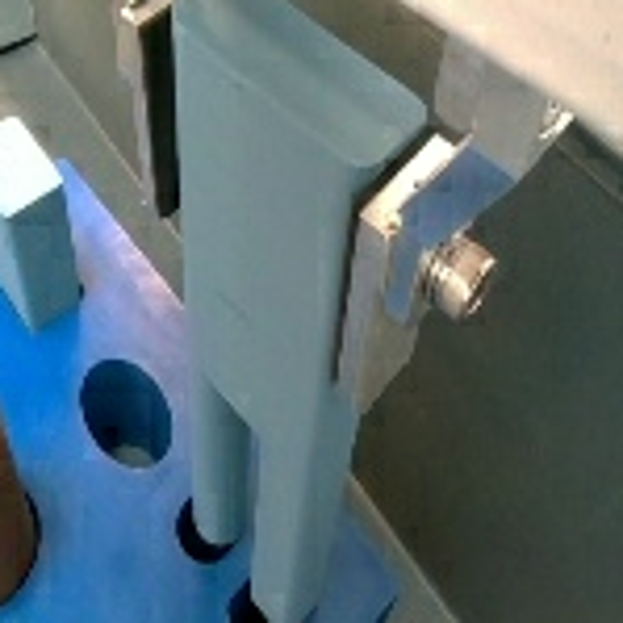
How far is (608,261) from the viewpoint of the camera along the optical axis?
219 mm

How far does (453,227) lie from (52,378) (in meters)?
0.202

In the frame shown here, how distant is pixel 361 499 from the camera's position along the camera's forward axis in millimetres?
308

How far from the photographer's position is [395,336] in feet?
0.423

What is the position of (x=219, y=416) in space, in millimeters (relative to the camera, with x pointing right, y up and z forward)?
(-27, -23, 187)

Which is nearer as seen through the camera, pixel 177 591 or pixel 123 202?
pixel 177 591

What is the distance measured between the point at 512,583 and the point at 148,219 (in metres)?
0.245

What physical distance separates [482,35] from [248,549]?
7.18 inches

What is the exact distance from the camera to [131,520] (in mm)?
232

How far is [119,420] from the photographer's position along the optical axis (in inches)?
11.37

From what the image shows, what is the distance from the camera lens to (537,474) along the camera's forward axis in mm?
249

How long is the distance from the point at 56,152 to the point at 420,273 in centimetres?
34.9

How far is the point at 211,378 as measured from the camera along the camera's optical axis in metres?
0.172

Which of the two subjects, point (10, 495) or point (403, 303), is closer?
point (403, 303)

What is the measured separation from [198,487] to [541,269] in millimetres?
130

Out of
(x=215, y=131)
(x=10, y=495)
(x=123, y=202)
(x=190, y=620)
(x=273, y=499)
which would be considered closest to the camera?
(x=215, y=131)

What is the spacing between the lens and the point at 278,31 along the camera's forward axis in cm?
12.5

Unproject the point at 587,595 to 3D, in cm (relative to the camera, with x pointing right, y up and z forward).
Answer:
(10.0, -7.8, 24.2)

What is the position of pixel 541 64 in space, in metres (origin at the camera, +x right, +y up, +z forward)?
(0.025, 0.020, 0.076)

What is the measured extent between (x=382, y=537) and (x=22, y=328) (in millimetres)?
175

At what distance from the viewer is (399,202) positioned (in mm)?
108

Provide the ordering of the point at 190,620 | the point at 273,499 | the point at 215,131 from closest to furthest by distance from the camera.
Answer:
the point at 215,131 < the point at 273,499 < the point at 190,620

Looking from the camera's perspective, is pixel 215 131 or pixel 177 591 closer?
pixel 215 131
